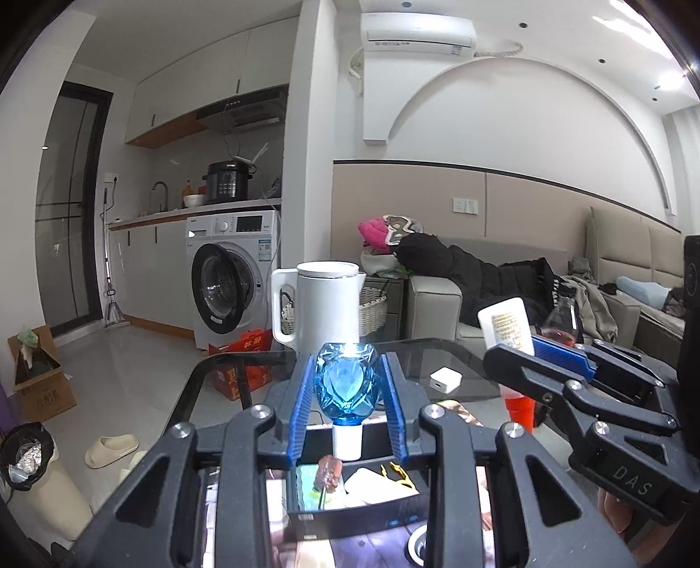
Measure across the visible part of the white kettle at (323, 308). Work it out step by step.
Actual span ≈ 18.5 cm
Edges: (271, 308), (358, 308)
Span in pixels = 358 - 271 = 87 px
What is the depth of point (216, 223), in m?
1.293
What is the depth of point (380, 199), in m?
1.689
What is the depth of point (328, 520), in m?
0.174
